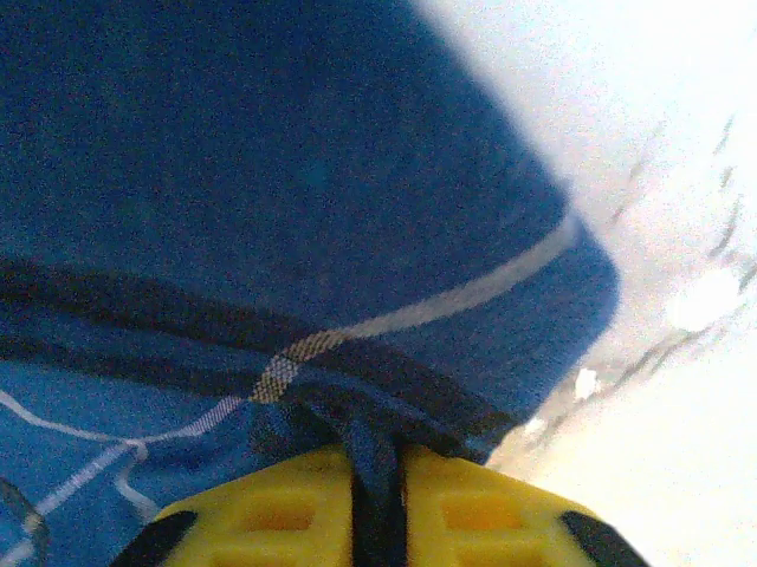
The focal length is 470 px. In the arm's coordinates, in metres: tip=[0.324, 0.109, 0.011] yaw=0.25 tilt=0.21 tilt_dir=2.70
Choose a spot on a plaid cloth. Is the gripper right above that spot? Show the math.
Plaid cloth: at (285, 241)
Spot straight below the gripper: (381, 466)
Error right in the image ≈ -0.016 m
Error up in the image ≈ 0.045 m
Image right, in the arm's axes = (cos(yaw), sin(yaw)) = (cos(0.25), sin(0.25)) = (0.969, 0.247)
Image up, in the arm's axes = (-sin(yaw), cos(yaw)) = (-0.247, 0.969)
Move = error right × image right + error up × image up = -0.016 × (0.969, 0.247) + 0.045 × (-0.247, 0.969) = (-0.027, 0.040) m
Target = tip + move = (0.324, 0.109) + (-0.027, 0.040) = (0.297, 0.149) m
Distance to move = √((-0.027)² + 0.040²) = 0.048 m
Lined up (within 0.02 m)? 0.048 ≥ 0.02, so no
